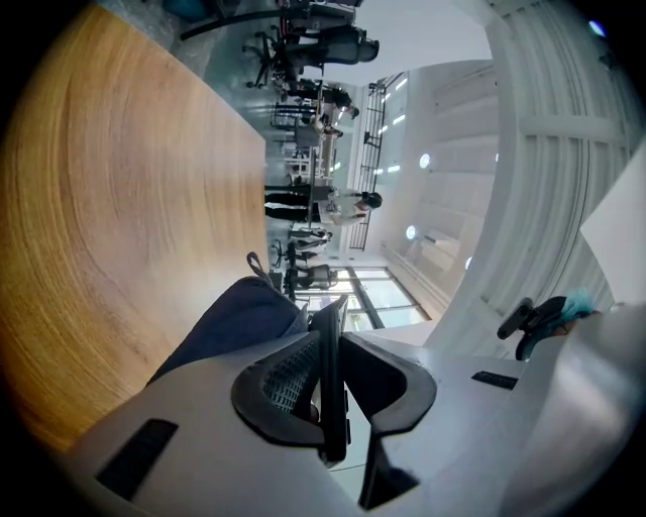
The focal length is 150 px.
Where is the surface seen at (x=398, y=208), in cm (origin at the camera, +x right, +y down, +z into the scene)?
(332.2, -218.4, 656.4)

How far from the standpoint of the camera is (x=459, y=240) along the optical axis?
4028mm

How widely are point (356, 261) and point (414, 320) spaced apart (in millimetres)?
3414

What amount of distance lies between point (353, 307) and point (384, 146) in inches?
259.05

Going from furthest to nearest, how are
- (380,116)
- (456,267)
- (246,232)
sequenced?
(380,116) → (456,267) → (246,232)

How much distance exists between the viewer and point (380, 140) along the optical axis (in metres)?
5.438

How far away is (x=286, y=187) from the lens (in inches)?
53.98

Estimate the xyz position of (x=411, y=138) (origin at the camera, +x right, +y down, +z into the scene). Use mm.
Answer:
(3554, -4909, 5007)

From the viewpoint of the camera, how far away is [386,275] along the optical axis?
6347mm

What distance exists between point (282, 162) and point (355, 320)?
15.257 ft

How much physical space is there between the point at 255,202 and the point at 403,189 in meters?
7.193

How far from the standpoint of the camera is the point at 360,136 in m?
5.237

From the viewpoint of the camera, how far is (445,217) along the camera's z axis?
461.8 cm

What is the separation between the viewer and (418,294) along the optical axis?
493.9cm

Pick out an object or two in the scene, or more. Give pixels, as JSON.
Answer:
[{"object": "dark blue cloth", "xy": [227, 323]}, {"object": "calculator", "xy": [329, 384]}]

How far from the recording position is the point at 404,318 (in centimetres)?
419.7

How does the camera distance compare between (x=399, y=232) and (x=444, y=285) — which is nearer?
(x=444, y=285)

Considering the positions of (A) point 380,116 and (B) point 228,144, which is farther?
(A) point 380,116
